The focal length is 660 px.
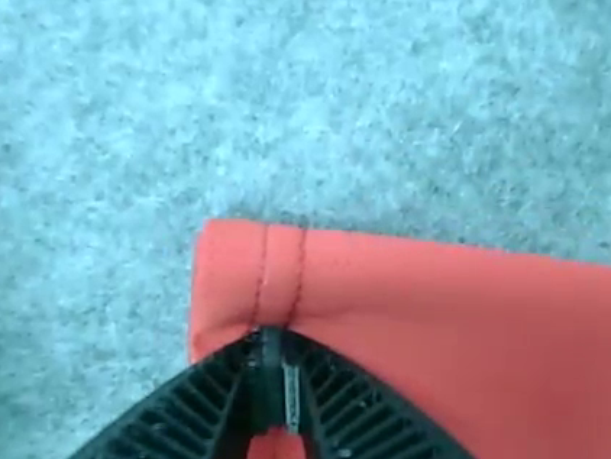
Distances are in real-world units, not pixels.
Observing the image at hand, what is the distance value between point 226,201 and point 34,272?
3.8cm

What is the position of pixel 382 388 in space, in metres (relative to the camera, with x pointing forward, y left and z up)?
(0.104, -0.012, -0.025)

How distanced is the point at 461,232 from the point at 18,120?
0.08 m

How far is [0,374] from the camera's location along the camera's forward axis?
0.407 feet

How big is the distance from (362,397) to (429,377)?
0.02 m

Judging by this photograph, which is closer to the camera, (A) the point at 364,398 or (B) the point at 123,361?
(A) the point at 364,398

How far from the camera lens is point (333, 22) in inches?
4.48

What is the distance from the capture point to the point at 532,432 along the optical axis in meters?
0.12

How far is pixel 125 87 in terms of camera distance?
115 mm

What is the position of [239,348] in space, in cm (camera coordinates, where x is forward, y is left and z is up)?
(11.5, 1.1, -2.1)

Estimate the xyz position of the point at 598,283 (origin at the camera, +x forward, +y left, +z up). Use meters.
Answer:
(0.114, -0.050, -0.009)

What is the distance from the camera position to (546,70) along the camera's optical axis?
0.12 metres

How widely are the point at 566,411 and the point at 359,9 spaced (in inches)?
3.17

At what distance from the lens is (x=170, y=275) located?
0.398 ft

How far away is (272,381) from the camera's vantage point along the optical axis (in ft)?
0.38

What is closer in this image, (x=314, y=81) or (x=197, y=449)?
(x=197, y=449)

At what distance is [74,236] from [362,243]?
52 millimetres

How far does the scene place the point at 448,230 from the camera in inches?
4.74

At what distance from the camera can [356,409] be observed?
10.1 cm

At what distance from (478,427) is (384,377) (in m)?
0.02
